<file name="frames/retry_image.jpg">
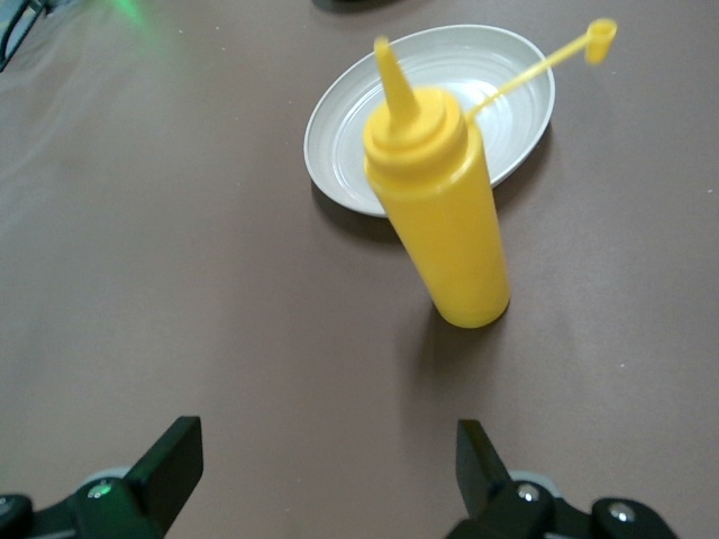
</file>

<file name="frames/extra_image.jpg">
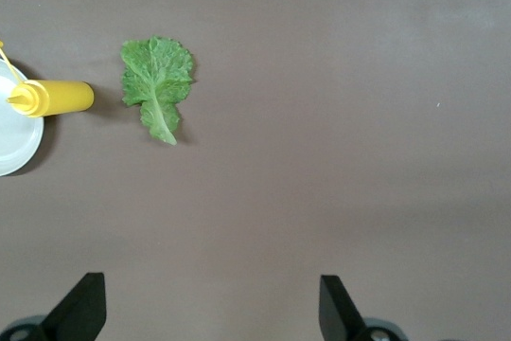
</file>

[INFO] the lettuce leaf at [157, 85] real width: 11 centimetres
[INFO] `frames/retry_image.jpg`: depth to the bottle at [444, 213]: 17 centimetres
